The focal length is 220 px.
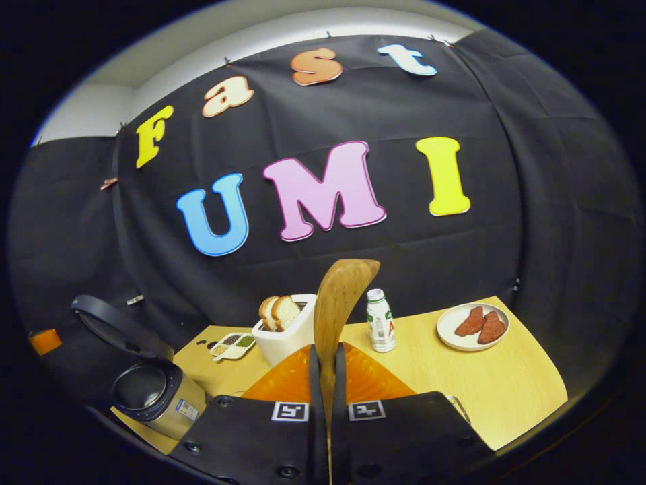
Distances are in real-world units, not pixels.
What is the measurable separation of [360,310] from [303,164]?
0.62 metres

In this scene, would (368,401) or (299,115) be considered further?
(299,115)

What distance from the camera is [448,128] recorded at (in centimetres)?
58.9

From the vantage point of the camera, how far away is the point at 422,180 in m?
0.64

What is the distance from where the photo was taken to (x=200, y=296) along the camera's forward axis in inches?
31.86

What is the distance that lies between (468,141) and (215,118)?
1.00 meters

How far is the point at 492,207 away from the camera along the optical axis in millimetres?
620

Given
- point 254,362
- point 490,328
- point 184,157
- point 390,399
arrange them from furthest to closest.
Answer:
point 184,157
point 254,362
point 490,328
point 390,399

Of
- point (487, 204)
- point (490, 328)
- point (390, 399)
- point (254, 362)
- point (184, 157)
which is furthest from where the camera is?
point (184, 157)

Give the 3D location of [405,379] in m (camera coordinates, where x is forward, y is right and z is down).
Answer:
(0.358, 0.179, 0.338)

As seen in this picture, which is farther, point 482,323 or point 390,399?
point 482,323

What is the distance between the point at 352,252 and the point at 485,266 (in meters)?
0.54

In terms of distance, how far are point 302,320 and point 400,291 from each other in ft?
1.32

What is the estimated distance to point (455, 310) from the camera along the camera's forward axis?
51.4 centimetres

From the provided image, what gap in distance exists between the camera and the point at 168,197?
0.75m

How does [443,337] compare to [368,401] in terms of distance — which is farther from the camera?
[443,337]

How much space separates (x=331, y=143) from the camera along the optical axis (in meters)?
0.66

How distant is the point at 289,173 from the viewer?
694 millimetres

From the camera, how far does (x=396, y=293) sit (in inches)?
28.51

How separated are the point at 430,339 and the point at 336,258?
0.42 metres

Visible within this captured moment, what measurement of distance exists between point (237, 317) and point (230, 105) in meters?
1.01

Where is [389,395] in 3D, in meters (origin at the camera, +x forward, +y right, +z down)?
(0.069, 0.029, 0.076)

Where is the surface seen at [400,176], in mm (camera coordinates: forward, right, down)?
(651, 254, -245)
